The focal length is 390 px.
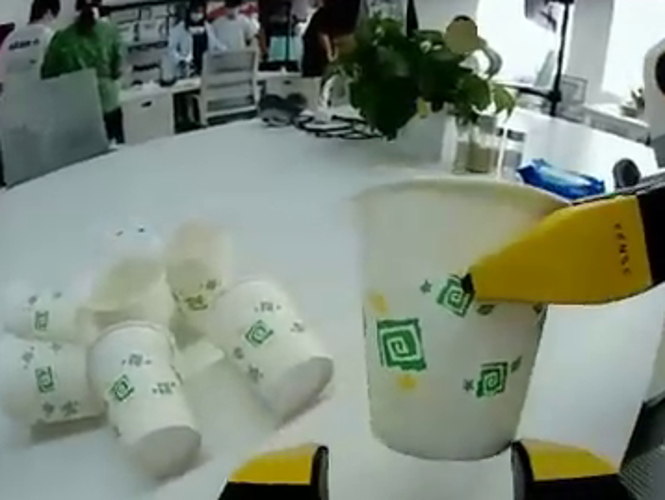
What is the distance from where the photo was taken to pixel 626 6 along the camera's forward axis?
3492mm

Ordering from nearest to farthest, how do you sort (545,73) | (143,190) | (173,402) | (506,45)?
(173,402) < (143,190) < (545,73) < (506,45)

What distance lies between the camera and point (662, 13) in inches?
121.95

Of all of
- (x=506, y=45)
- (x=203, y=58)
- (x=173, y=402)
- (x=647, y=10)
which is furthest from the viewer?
(x=506, y=45)

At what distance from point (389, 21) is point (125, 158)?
0.713 metres

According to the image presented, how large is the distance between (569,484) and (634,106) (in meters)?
4.403

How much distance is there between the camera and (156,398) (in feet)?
0.685

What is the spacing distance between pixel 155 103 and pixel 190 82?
16.77 inches

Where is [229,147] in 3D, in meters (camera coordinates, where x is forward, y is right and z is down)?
(0.900, -0.254, -0.241)

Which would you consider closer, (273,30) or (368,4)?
(368,4)

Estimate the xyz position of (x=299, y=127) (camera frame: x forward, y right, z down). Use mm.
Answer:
(1067, -100, -341)

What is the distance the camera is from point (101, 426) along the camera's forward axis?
0.245 meters

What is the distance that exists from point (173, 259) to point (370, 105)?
59.1cm

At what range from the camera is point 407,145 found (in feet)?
2.645

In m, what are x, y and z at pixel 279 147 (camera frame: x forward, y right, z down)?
(0.885, -0.128, -0.234)

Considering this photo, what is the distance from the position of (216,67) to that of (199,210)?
2.577 meters

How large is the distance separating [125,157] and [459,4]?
244.44 inches

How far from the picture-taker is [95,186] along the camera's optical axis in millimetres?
711

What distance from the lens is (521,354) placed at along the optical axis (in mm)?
102

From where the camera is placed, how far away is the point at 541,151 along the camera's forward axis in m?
0.948

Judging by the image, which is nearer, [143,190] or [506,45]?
[143,190]

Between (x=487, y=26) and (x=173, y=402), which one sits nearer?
(x=173, y=402)

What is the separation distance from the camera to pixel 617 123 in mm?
2649
